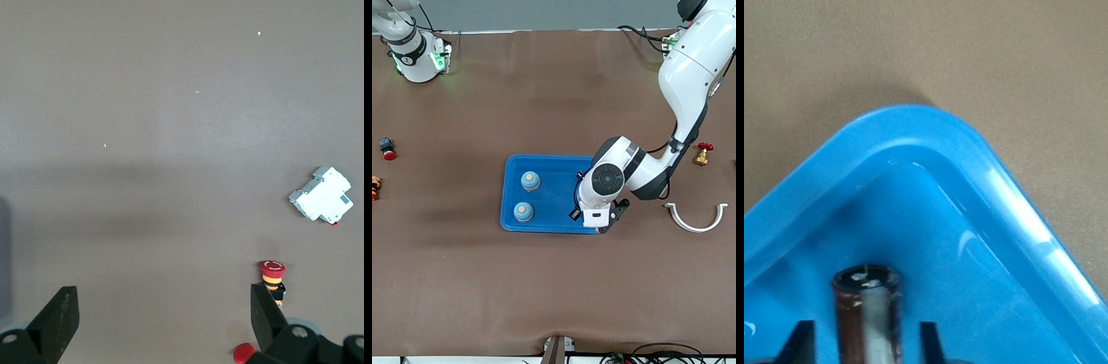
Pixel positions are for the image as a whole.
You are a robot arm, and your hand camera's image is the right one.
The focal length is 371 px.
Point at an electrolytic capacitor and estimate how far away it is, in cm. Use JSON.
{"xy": [866, 327], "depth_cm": 15.4}
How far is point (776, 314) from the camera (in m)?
0.181
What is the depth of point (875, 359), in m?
0.159
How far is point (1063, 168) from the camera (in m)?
0.158
